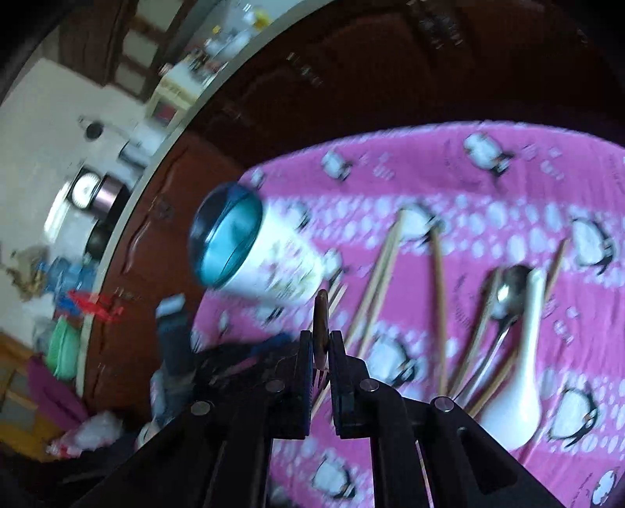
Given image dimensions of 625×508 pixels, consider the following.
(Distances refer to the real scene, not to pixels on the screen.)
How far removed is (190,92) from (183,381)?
1.447 m

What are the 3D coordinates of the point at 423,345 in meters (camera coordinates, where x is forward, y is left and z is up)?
(0.190, -0.095, -0.059)

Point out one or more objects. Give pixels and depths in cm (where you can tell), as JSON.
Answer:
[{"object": "dark brown chopstick", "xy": [321, 313]}, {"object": "white cup", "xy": [274, 270], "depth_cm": 23.6}, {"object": "white soup spoon", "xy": [516, 399]}, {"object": "metal spoon", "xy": [504, 289], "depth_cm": 15.5}]

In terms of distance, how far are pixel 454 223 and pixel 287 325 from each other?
228 mm

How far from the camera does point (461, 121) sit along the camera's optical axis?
511mm

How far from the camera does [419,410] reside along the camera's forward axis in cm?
6.5

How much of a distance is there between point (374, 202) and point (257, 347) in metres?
0.219

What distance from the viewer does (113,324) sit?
0.858 m

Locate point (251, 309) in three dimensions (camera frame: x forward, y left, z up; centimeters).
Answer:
(35.9, 9.7, -4.8)

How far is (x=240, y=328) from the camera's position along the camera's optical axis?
0.359 meters

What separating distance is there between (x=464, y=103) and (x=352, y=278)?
2.126ft

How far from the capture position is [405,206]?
24.8 cm

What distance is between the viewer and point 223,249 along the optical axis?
0.292 metres

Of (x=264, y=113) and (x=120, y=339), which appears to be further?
(x=120, y=339)

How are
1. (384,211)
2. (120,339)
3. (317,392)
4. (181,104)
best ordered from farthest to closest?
(181,104) → (120,339) → (384,211) → (317,392)

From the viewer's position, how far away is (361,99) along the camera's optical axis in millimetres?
597

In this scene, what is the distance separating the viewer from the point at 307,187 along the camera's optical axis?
1.135 feet

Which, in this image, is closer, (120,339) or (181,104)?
(120,339)
